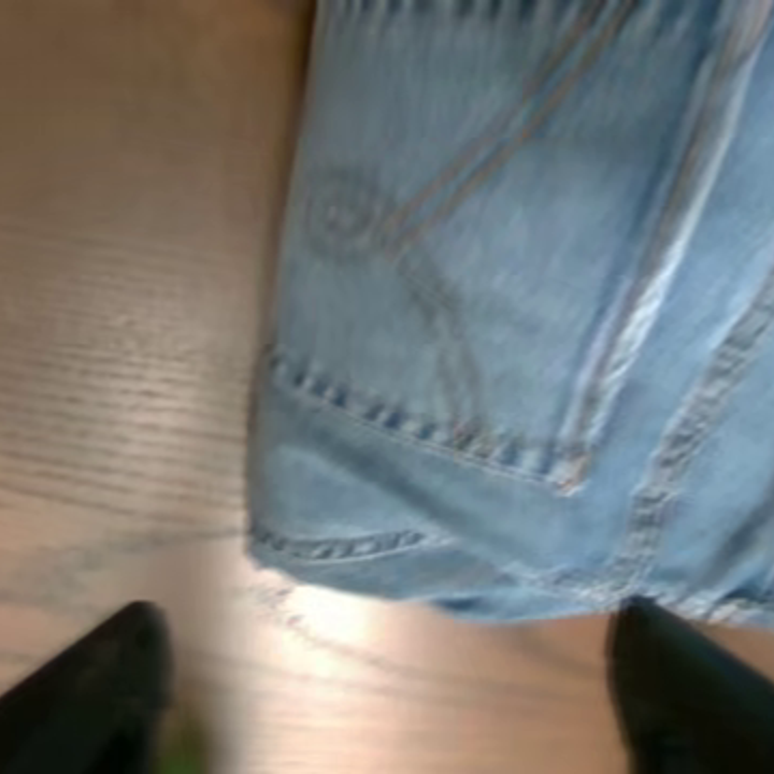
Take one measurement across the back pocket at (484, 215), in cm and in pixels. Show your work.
Real size ≈ 13.0 cm
Edges: (293, 185), (667, 245)
Size in pixels = √((667 - 293)² + (245 - 185)²) = 379 px
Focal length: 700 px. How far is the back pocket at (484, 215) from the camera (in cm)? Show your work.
Depth = focal length · real size / size in pixels = 700 · 13.0 / 379 = 24.0 cm
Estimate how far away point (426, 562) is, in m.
0.287
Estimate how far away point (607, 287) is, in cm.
24.7
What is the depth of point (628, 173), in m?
0.233
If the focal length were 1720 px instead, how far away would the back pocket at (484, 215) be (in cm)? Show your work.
Depth = focal length · real size / size in pixels = 1720 · 13.0 / 379 = 59.0 cm
